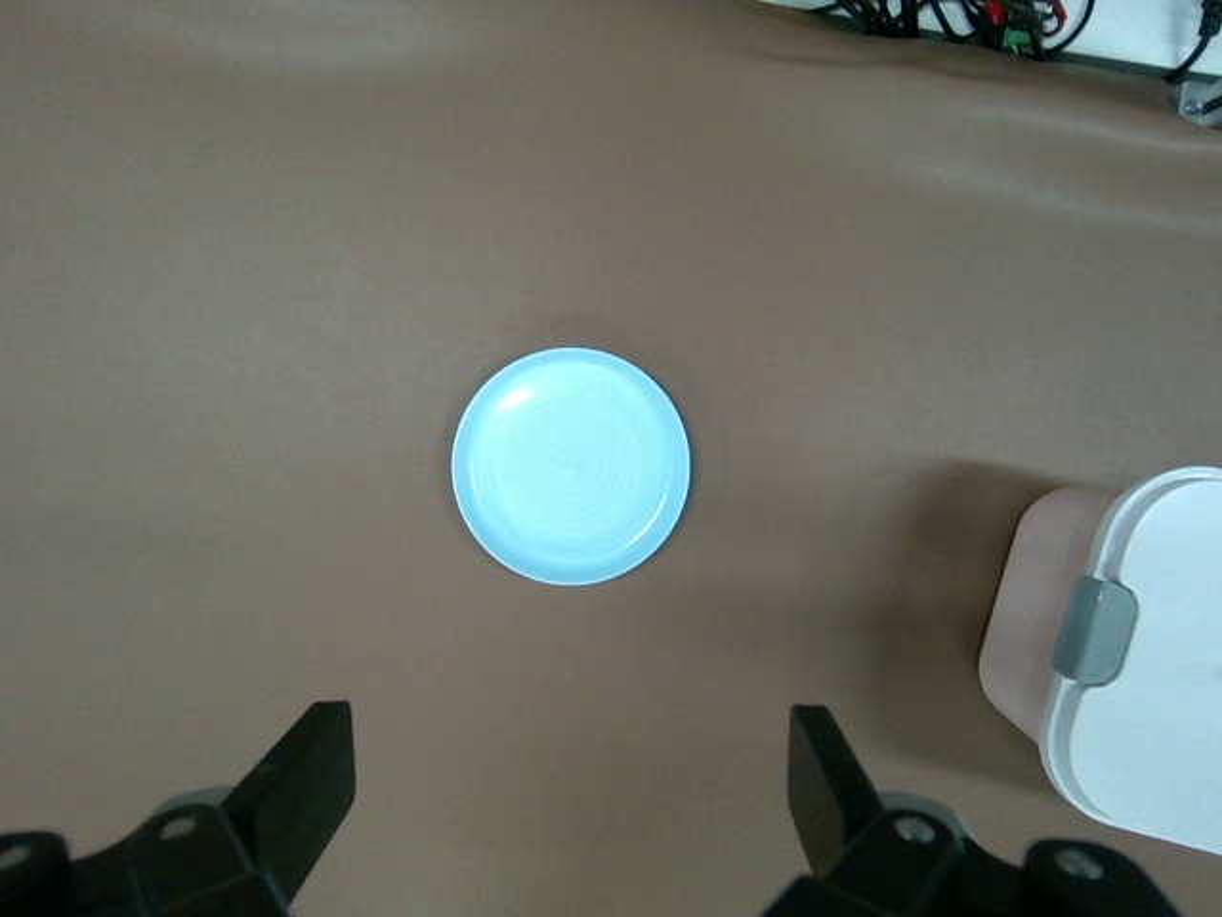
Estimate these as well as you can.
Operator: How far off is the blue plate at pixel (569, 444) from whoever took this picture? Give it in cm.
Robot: ~58.9 cm
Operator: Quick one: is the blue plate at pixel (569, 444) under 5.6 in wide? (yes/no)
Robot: No
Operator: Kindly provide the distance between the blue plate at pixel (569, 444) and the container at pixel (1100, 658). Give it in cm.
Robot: ~38.8 cm
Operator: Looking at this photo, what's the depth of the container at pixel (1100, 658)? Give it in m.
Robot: ~0.456 m
